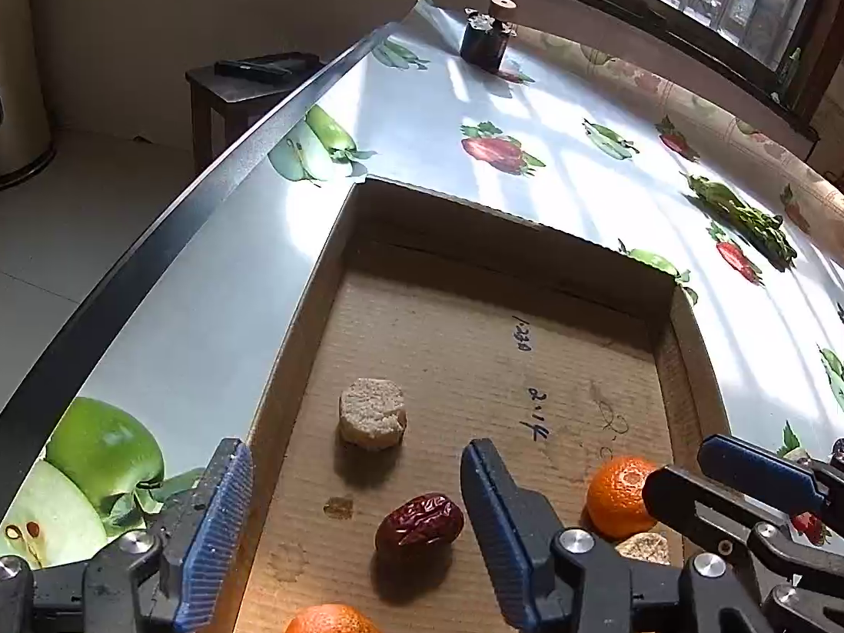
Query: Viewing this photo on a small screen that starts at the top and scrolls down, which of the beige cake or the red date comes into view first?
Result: The beige cake.
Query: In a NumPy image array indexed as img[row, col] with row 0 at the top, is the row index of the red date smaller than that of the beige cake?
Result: No.
